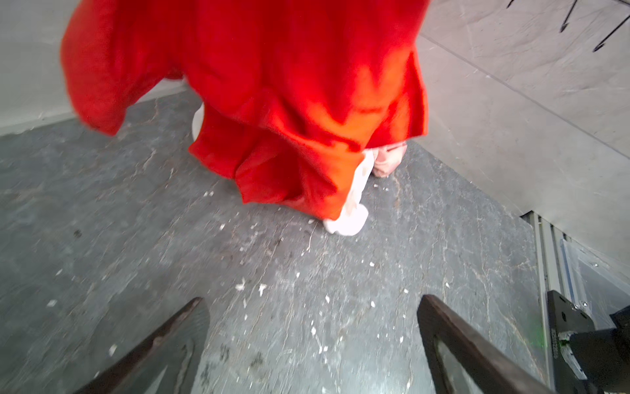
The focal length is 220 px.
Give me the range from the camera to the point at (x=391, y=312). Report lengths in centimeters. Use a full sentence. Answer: From where the picture was taken, the point at (x=391, y=312) is about 28.6 cm away.
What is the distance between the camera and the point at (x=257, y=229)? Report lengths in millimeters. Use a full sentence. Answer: The z-distance from the camera to the point at (x=257, y=229) is 299 mm.
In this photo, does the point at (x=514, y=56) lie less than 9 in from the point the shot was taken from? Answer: No.
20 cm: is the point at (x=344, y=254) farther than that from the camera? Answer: Yes.
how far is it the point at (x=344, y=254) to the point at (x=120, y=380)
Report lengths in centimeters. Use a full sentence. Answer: As the crow flies, the point at (x=344, y=254) to the point at (x=120, y=380) is 28.5 cm.
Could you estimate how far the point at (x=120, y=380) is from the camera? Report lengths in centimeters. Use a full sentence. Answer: Along the camera's viewing axis, the point at (x=120, y=380) is 5.0 cm out.
